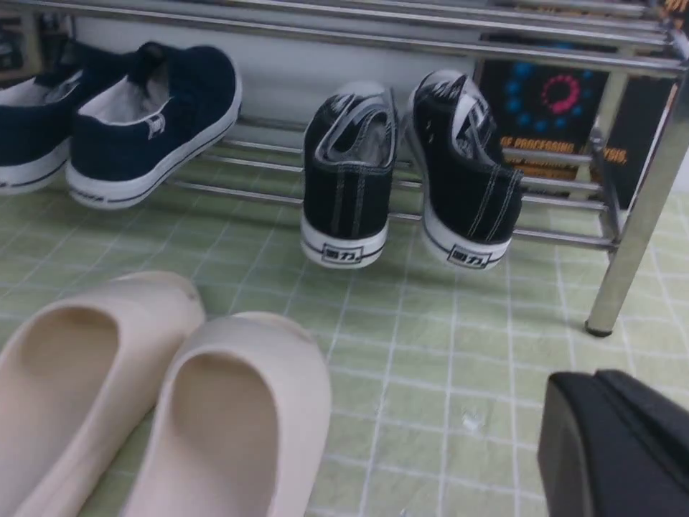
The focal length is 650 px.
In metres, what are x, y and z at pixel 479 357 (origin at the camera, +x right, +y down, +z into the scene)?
(0.110, 0.080, 0.532)

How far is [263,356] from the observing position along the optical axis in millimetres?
404

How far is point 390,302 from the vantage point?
582 millimetres

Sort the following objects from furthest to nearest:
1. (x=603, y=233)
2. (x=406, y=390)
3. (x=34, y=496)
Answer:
(x=603, y=233) > (x=406, y=390) > (x=34, y=496)

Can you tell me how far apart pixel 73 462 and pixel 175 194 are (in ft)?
1.260

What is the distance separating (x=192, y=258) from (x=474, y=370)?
282 millimetres

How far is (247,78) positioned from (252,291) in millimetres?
326

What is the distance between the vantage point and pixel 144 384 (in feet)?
1.452

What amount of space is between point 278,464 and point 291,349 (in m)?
0.087

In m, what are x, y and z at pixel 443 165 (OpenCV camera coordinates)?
(0.076, -0.072, 0.506)

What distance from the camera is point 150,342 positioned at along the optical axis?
445mm

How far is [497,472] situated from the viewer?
44.0cm

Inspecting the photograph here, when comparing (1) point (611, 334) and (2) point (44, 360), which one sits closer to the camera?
(2) point (44, 360)

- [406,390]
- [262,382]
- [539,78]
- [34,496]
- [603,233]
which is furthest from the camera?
[539,78]

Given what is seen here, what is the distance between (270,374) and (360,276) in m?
0.231

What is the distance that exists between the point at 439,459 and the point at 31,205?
503mm

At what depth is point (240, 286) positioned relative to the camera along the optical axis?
23.10 inches

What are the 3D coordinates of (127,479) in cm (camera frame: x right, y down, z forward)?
(-14.2, 14.5, 42.1)

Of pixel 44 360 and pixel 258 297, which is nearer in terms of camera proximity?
pixel 44 360

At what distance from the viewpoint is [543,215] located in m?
0.716

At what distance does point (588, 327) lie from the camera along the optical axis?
1.842ft

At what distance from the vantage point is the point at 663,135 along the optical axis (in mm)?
469

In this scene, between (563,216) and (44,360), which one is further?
(563,216)
